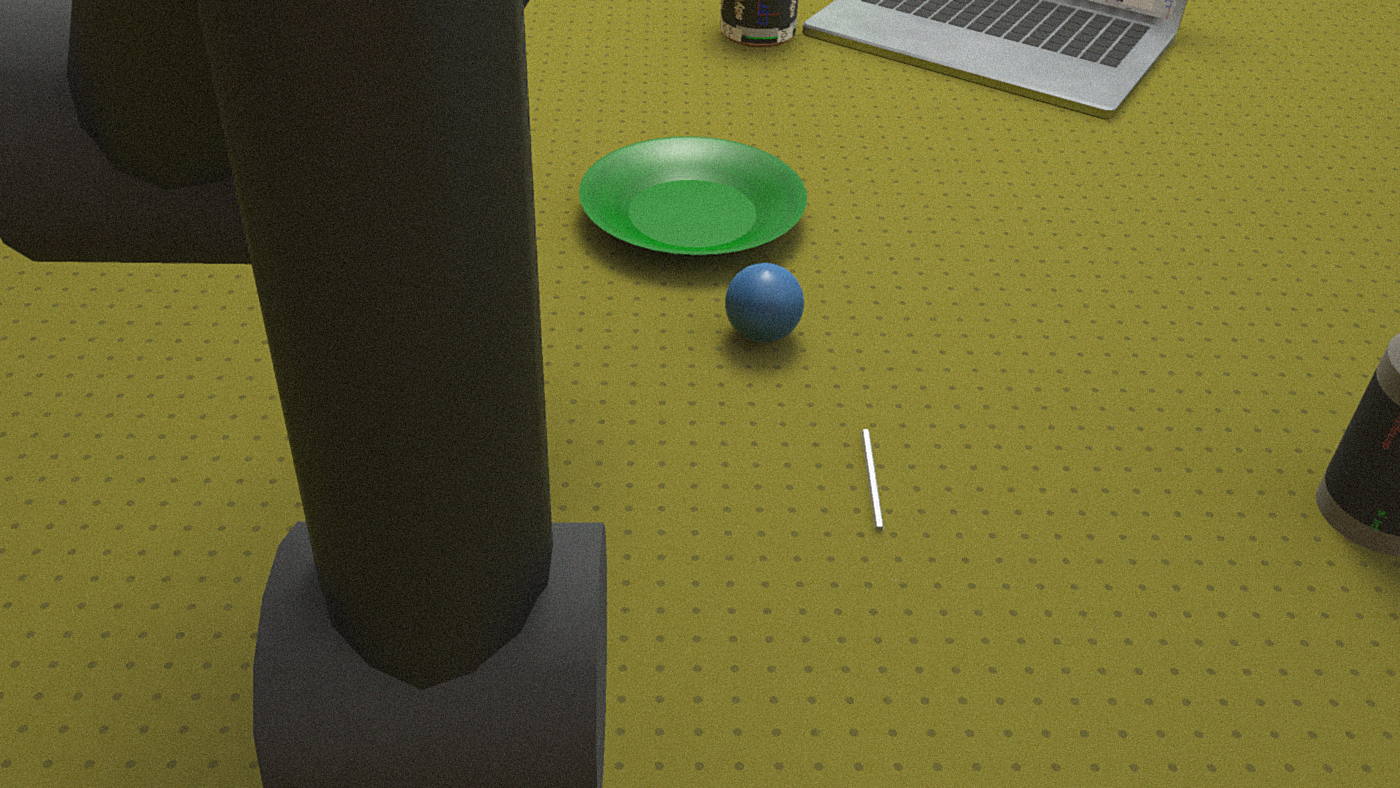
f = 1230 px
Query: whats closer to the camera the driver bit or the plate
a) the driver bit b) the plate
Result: a
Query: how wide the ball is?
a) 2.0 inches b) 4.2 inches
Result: a
